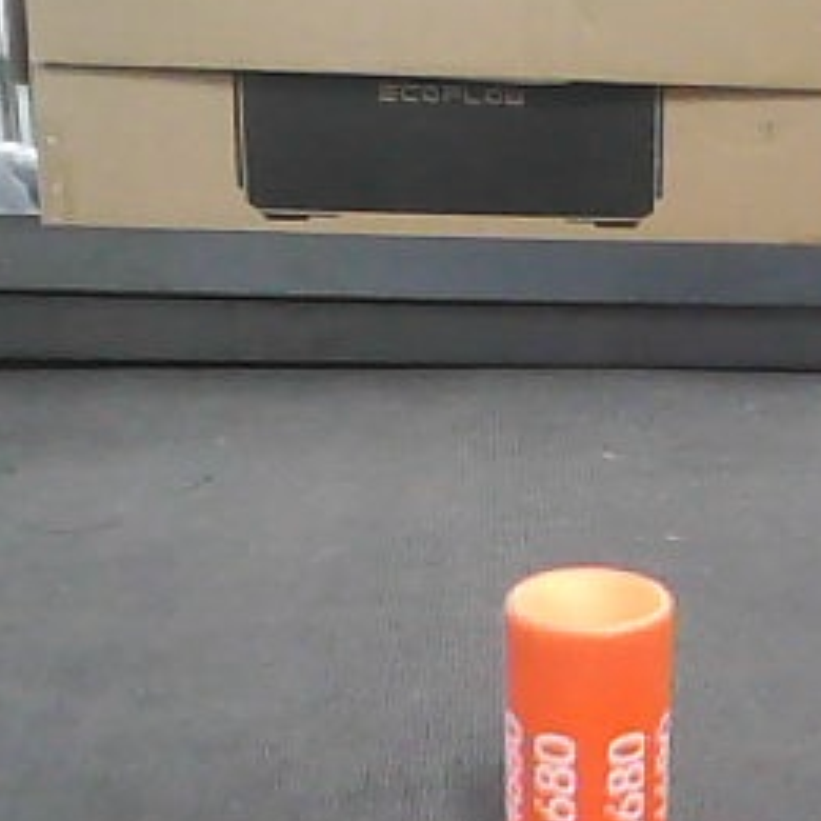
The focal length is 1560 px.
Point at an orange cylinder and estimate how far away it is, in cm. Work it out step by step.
Location: (585, 629)
Opposite edges: (506, 732), (667, 732)
Apparent size = 667 - 506 = 161 px
Physical size: about 4.2 cm
Distance from the camera = focal length * physical size / apparent size = 1560 * 4.2 / 161 = 40.7 cm
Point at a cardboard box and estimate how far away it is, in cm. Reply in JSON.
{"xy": [396, 55], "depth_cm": 85.2}
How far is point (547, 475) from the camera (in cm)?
75.3
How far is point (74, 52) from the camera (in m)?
0.84
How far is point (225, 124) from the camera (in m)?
0.86
